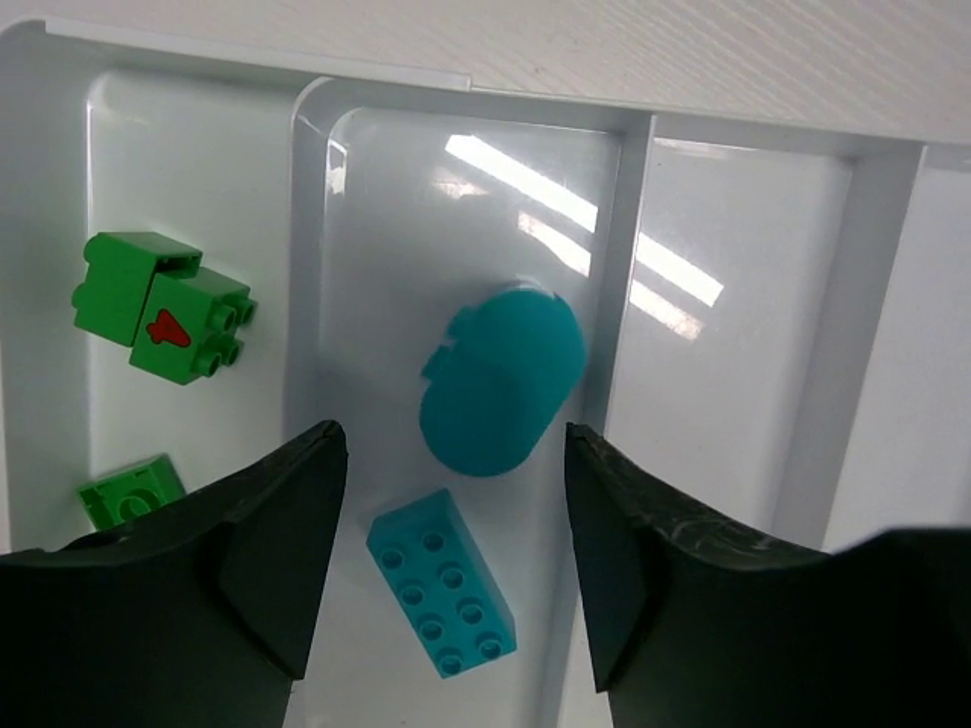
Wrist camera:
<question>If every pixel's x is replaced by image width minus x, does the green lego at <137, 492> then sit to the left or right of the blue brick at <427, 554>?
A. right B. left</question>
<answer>A.</answer>
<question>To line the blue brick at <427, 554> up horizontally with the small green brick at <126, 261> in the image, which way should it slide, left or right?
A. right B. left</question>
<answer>B.</answer>
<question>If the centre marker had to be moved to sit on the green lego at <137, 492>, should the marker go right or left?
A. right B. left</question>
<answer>B.</answer>
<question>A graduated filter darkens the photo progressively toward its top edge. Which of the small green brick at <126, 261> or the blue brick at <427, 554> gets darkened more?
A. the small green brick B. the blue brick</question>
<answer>A.</answer>
